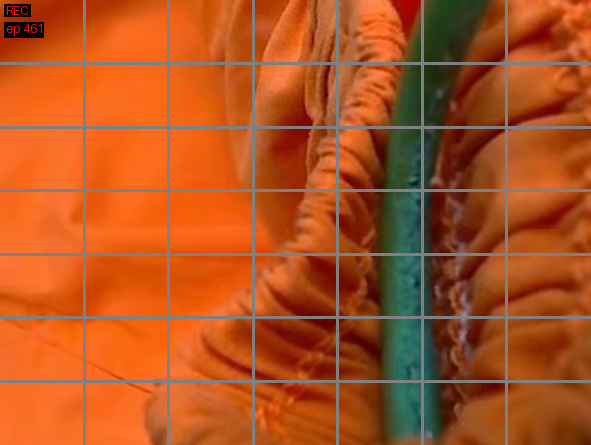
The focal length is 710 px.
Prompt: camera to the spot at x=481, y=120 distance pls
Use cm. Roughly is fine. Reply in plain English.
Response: About 9 cm from the camera.

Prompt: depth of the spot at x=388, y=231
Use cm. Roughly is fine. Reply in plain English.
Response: About 9 cm.

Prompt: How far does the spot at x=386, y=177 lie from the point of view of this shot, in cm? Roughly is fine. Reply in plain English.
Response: 9 cm from the camera.

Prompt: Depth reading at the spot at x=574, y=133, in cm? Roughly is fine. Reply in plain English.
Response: I'd say 8 cm.

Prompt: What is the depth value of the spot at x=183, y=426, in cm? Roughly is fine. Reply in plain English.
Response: Looks like 8 cm.

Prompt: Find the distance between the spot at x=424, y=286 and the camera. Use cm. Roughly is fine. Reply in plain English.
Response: I'd estimate 9 cm.

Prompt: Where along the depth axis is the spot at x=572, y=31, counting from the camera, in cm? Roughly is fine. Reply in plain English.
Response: It's roughly 8 cm from the lens.

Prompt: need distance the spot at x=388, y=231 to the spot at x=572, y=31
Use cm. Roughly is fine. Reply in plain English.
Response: Roughly 3 cm.

